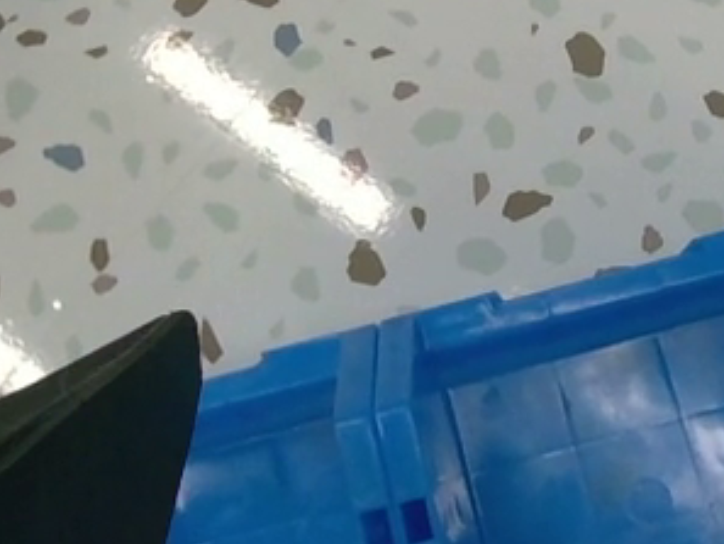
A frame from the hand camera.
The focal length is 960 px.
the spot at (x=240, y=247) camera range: 15.8 inches
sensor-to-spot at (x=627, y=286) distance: 12.4 inches
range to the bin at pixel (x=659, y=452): 13.8 inches
